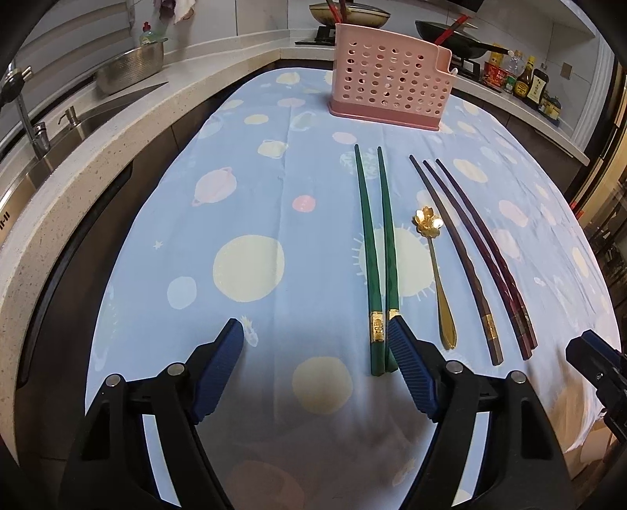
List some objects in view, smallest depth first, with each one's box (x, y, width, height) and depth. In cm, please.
green chopstick: [355, 144, 31, 232], 13.4 cm
green chopstick: [377, 146, 23, 226], 14.9 cm
brown wooden chopstick: [436, 159, 102, 190], 16.2 cm
gold flower spoon: [413, 206, 44, 144], 18.5 cm
pink plastic basket: [329, 24, 127, 107], 25.5 cm

